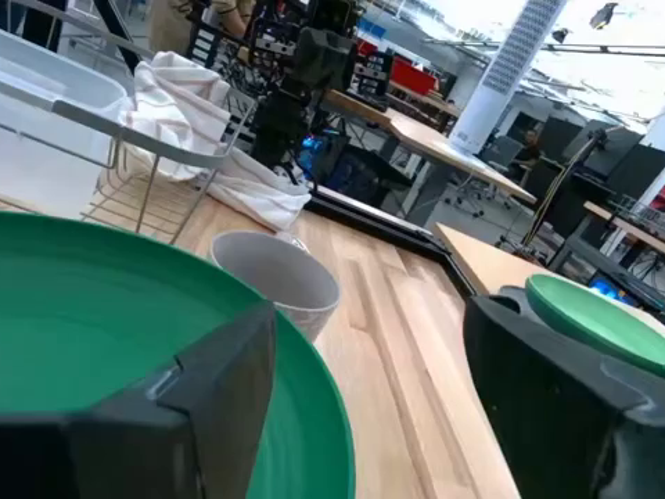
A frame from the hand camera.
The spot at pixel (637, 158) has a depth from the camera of 358.5 centimetres.
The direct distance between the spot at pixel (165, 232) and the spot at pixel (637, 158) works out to 410.2 centimetres.
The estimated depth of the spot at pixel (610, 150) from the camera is 369.7 centimetres.
